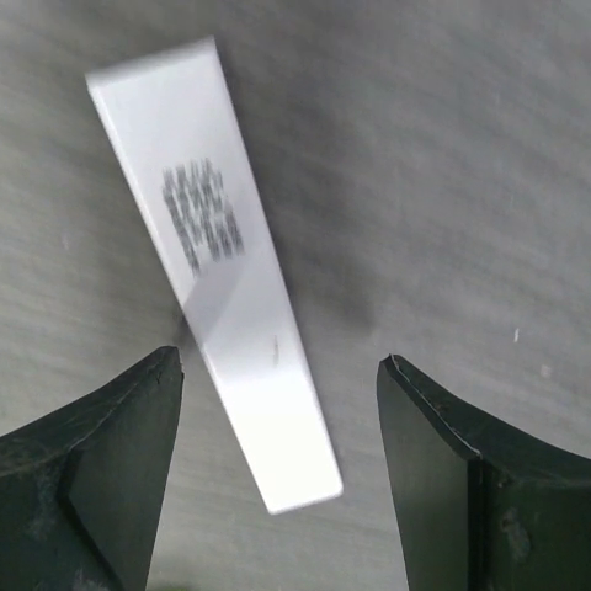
required lateral move for the white plastic battery cover at (160, 95) = left
the white plastic battery cover at (160, 95) along-axis offset from the gripper tips (cm) = 2.8
